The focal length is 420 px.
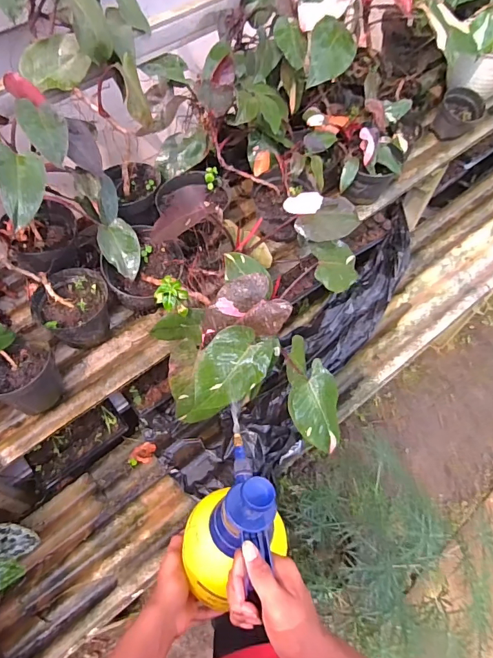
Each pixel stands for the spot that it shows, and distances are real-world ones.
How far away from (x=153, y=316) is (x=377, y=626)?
81.9 centimetres

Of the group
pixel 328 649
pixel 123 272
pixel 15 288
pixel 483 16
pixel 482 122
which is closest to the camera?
pixel 328 649

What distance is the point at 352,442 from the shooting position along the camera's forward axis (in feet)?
5.46

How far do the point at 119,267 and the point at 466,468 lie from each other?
4.726 ft

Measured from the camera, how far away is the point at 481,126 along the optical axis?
155.6 centimetres

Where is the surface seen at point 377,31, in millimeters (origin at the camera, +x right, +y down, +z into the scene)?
(446, -1046, 1656)

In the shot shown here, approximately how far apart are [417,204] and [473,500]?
1069mm

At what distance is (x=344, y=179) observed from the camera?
1206mm

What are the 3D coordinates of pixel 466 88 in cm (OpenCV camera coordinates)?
(70.5, -78.2, 155.7)

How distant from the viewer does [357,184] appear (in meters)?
1.27

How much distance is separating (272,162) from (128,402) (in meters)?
0.79

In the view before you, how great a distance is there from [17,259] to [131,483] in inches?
26.08

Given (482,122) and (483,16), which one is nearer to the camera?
(483,16)

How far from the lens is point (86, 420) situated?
1.16 metres

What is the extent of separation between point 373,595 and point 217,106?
1.13m

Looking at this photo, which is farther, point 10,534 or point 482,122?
point 482,122

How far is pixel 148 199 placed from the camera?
3.633ft

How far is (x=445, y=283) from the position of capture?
1.58 m

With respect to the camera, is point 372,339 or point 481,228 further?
point 481,228

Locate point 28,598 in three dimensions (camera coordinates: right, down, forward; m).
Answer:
(-0.545, 0.676, 0.947)

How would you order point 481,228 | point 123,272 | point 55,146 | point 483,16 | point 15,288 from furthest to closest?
point 481,228
point 483,16
point 15,288
point 123,272
point 55,146

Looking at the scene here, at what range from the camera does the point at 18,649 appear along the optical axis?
0.89 metres

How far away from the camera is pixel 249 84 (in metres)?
1.19
